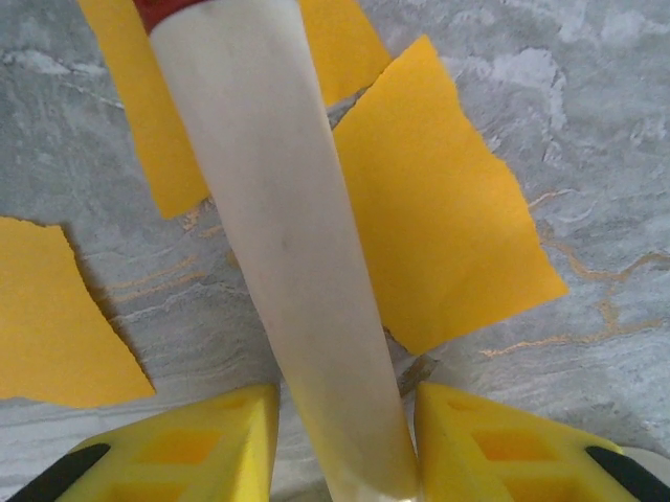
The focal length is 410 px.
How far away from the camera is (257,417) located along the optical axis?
7.5 centimetres

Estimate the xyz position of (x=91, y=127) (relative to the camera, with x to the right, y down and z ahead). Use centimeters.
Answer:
(-4.7, -2.4, 7.7)

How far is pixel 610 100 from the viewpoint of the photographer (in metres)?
0.08

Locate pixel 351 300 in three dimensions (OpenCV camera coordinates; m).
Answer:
(0.002, 0.008, 0.067)

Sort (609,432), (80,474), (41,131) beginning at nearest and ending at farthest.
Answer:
1. (80,474)
2. (41,131)
3. (609,432)

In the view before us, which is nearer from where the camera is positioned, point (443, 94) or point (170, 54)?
point (170, 54)

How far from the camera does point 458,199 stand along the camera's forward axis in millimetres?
85

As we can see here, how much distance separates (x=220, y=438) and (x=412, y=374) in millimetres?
47

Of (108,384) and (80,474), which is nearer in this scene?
(80,474)

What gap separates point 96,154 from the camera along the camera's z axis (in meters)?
0.08

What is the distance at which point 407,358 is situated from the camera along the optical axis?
95mm

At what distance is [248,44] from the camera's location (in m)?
0.06

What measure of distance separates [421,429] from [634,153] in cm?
7.2

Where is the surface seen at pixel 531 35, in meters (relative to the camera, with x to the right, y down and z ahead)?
(0.036, -0.041, 0.077)

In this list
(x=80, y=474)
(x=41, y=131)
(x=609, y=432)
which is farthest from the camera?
(x=609, y=432)

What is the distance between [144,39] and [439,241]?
0.07 m

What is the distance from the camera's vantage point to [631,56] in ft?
0.26

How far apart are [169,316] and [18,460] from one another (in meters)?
0.05

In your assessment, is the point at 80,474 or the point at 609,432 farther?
the point at 609,432

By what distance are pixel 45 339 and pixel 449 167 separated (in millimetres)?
93

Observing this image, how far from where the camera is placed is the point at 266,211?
61mm

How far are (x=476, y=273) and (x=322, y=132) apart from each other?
4.9 centimetres

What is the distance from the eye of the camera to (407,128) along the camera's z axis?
8.0 centimetres
